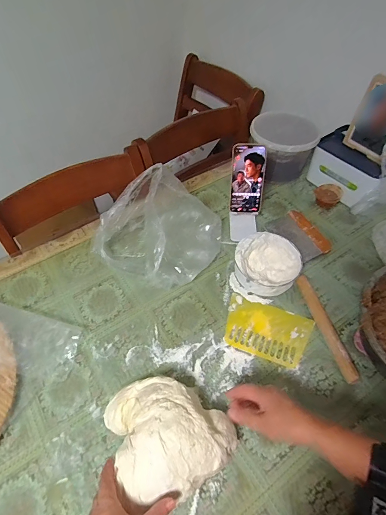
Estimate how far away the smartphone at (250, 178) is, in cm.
73.9
